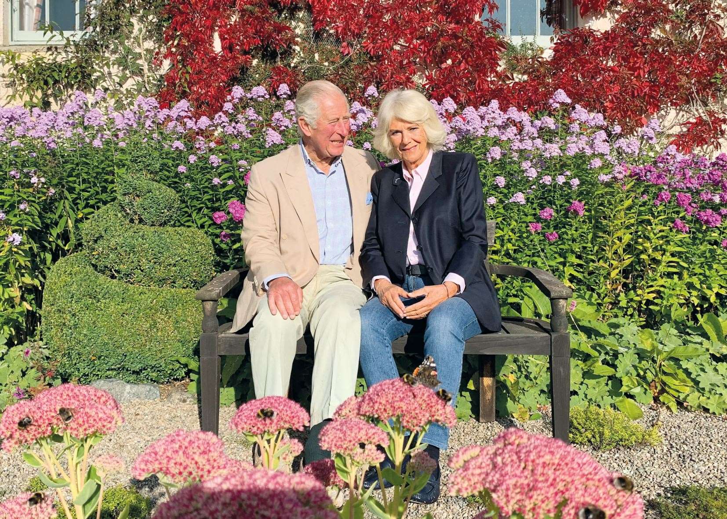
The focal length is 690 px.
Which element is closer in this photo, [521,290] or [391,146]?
[391,146]

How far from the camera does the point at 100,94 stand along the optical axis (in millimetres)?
5176

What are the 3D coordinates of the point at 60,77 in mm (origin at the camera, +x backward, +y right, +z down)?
(-7000, -3063, -1844)

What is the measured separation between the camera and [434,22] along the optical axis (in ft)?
21.8

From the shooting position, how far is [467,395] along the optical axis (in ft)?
11.9

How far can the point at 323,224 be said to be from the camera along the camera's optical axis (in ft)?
10.7

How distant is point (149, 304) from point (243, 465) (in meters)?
2.78

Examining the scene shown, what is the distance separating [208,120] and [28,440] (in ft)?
12.5

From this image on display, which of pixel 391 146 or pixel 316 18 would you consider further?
pixel 316 18

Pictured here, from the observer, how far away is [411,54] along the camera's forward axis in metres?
6.64

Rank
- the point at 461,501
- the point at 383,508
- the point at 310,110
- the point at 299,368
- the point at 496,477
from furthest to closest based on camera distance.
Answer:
the point at 299,368 > the point at 310,110 > the point at 461,501 > the point at 383,508 > the point at 496,477

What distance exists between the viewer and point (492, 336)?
293cm

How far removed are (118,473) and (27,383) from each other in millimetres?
1215

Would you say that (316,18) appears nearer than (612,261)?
No

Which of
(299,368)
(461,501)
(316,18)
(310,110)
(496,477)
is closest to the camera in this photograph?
(496,477)

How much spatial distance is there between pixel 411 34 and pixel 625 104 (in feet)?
7.13

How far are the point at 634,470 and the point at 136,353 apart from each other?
8.38ft

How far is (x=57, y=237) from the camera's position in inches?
171

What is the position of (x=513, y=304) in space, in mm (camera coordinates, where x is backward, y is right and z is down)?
(-4027, 870, 261)

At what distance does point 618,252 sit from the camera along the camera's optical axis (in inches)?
165

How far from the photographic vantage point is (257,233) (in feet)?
10.4

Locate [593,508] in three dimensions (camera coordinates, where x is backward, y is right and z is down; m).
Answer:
(-0.85, 0.28, 0.31)

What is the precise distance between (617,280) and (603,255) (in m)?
0.22
